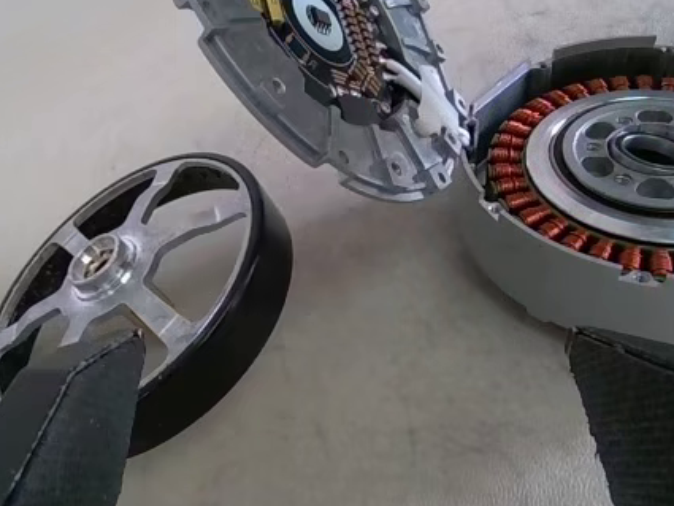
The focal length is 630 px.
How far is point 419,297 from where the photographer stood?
15.9cm

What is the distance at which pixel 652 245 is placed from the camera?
0.135m

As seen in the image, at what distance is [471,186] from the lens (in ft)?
0.481

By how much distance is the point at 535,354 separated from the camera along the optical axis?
143 mm

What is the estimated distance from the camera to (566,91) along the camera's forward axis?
0.581ft

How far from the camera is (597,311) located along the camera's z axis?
13.1 cm

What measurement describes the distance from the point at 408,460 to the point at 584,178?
7.5 centimetres

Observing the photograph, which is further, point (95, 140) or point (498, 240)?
point (95, 140)

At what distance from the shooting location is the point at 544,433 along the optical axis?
0.129 metres

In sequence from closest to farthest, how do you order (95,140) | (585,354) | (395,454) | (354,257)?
(585,354) → (395,454) → (354,257) → (95,140)

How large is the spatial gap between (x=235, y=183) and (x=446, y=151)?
0.050 m

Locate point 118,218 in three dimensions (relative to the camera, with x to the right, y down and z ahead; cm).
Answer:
(-6.0, -0.9, 16.7)

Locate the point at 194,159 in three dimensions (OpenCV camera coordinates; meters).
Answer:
(-0.036, -0.023, 0.157)

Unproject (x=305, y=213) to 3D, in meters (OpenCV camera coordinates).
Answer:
(-0.010, -0.011, 0.186)

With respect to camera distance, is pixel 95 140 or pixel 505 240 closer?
pixel 505 240

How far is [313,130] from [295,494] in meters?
0.079

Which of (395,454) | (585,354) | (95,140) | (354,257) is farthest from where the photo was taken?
(95,140)

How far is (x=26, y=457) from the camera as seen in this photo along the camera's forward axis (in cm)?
5.9

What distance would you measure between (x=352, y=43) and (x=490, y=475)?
3.92 inches

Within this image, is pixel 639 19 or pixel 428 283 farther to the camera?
pixel 639 19

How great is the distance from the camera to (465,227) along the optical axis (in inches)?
6.11

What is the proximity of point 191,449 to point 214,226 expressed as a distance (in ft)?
0.167

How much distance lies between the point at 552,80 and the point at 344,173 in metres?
0.073
